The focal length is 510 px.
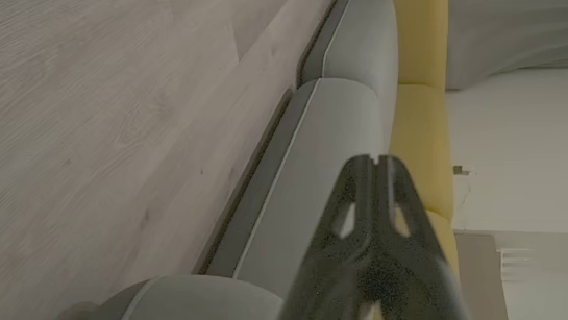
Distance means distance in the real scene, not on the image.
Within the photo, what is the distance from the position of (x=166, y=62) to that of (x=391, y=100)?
4.758 feet

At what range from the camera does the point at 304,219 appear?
1.267m

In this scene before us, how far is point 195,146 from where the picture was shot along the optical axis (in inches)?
47.46

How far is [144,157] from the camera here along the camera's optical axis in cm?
100.6

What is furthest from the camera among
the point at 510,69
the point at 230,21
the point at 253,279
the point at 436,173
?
the point at 510,69

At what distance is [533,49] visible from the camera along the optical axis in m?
3.614

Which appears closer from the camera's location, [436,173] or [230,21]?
[230,21]

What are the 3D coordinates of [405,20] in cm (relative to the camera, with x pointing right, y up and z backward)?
(71.3, 83.4, -292.2)

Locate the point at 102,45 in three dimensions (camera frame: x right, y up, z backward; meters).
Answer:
(-0.282, 0.183, -0.858)

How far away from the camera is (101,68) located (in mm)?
857

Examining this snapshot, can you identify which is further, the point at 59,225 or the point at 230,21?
the point at 230,21

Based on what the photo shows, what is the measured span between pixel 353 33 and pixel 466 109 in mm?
1556

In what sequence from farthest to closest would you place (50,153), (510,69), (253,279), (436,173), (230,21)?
(510,69)
(436,173)
(230,21)
(253,279)
(50,153)

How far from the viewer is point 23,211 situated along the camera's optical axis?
2.382 ft

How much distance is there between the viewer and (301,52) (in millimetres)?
2152

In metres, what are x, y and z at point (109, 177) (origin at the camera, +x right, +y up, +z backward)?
(-0.276, -0.025, -0.901)

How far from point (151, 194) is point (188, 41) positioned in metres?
0.340

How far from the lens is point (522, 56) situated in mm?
3649

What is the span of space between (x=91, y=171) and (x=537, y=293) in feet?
7.672

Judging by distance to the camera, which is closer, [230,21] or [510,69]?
[230,21]

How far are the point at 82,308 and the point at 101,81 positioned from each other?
345 millimetres

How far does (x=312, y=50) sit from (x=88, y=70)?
4.642 ft

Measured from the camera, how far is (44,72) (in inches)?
29.14
